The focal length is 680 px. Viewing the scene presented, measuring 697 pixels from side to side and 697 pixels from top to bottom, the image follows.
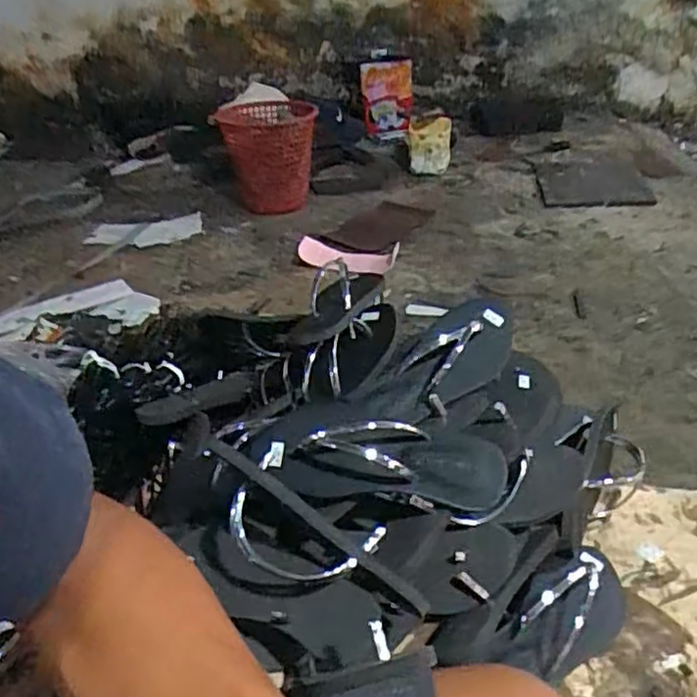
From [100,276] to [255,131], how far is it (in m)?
0.550

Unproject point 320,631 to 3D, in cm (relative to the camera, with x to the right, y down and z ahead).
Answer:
(-2.5, 25.5, 61.0)

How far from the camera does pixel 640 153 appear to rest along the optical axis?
2.046 m

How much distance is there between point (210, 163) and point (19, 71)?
2.389 feet

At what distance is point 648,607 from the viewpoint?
72.2 centimetres

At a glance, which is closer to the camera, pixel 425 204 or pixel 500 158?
pixel 425 204

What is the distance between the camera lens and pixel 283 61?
208.7 cm

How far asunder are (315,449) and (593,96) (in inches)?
97.04

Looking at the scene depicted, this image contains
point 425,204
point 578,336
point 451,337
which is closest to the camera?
point 451,337

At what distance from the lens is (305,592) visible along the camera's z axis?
24.79 inches

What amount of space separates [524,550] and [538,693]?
261mm

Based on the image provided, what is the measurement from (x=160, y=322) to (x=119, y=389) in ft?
0.869

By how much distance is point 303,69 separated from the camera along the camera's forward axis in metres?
2.143

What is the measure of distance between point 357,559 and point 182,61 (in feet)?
6.518

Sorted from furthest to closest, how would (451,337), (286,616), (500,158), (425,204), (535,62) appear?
(535,62), (500,158), (425,204), (451,337), (286,616)

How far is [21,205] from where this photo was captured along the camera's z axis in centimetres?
200.5

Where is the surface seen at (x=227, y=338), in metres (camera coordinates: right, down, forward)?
(-0.191, -0.016, 1.067)

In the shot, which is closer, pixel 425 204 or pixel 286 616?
pixel 286 616

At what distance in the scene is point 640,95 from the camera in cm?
256.0

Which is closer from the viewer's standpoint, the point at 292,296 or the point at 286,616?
the point at 286,616

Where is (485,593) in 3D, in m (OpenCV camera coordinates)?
(0.134, 0.241, 0.666)

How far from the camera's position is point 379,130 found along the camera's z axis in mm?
2016

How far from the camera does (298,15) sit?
2.049 meters
